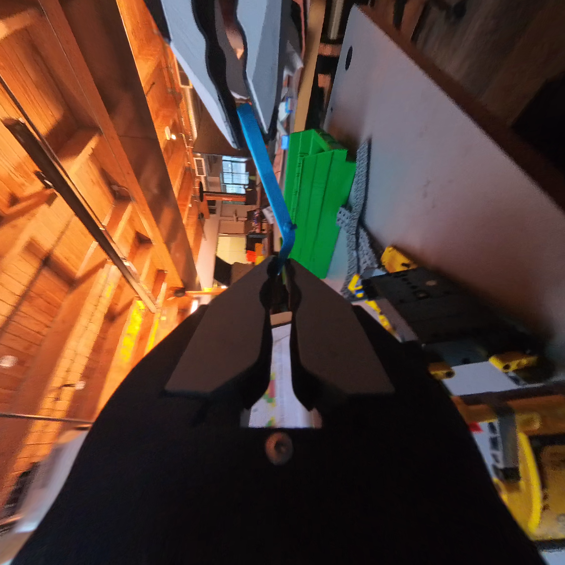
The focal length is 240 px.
Which would the camera see as farther away: the surface at (44, 97) or the surface at (542, 296)? Answer: surface at (44, 97)
Which would the camera see as farther away: the surface at (139, 19) or the surface at (101, 105)? Answer: surface at (139, 19)
Which would the camera see as farther away: the surface at (272, 94) or the surface at (41, 332)? Answer: surface at (41, 332)
Determine whether the surface at (50, 54) is positioned at a distance of less than 6 m from the camera. True or false? Answer: true
